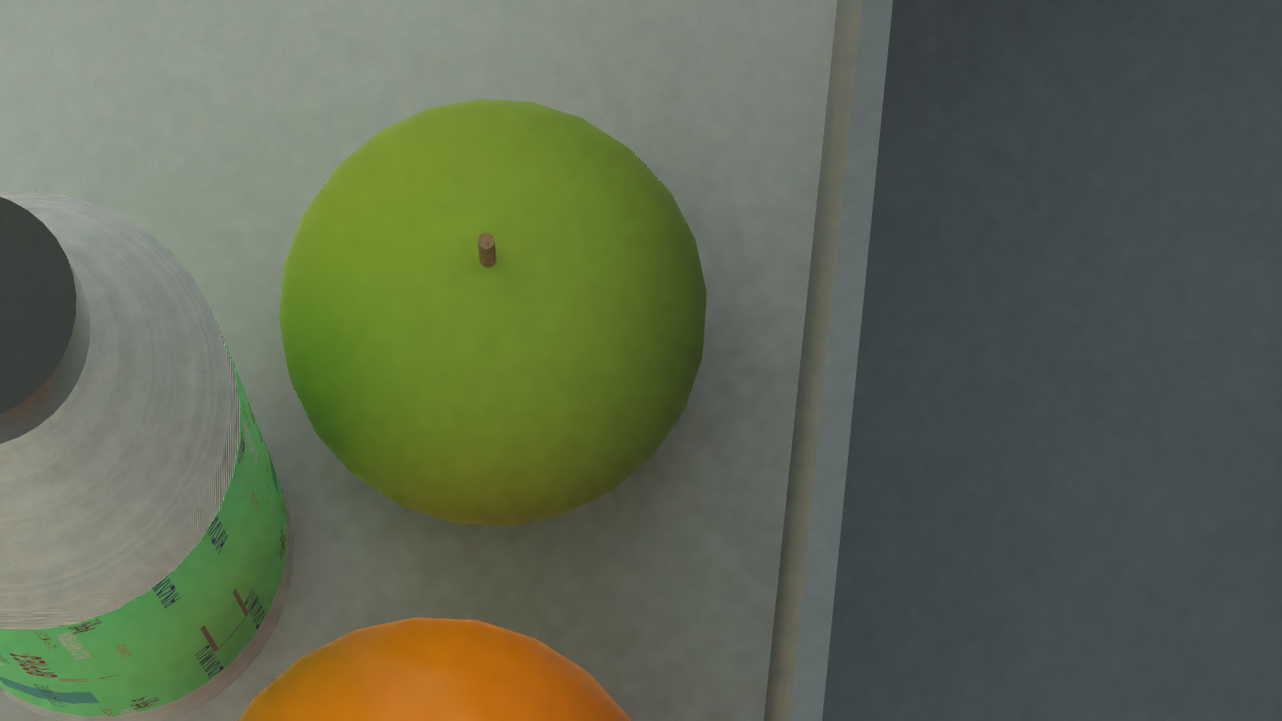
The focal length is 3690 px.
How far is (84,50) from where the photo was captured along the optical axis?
62.8 centimetres

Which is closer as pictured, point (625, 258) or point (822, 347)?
point (822, 347)

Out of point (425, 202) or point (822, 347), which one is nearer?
point (822, 347)

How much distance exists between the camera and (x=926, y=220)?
2.030 ft

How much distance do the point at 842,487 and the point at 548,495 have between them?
0.092 metres

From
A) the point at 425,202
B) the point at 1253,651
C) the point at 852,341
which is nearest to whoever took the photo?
the point at 852,341

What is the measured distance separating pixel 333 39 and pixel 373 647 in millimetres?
126

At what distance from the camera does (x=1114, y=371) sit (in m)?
0.613

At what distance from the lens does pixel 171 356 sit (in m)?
0.489

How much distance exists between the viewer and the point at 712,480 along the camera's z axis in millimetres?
611

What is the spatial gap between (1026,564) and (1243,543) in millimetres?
36

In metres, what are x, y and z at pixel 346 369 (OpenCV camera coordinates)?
(-0.045, 0.001, 0.561)

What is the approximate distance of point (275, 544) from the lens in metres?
0.575

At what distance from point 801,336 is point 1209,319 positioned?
0.068m

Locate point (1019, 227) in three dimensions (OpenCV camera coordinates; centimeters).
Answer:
(6.3, -2.2, 61.9)

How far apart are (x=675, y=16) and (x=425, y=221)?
0.091 metres

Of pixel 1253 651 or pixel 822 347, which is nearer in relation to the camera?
pixel 822 347

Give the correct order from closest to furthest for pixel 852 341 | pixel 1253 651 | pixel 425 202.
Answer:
pixel 852 341
pixel 425 202
pixel 1253 651

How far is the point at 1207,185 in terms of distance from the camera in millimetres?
621

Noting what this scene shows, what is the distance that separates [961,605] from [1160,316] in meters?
0.060

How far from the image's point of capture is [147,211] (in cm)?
62.1

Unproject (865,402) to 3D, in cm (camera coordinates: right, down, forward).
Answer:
(3.7, 0.7, 61.1)

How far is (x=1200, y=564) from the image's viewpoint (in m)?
0.605
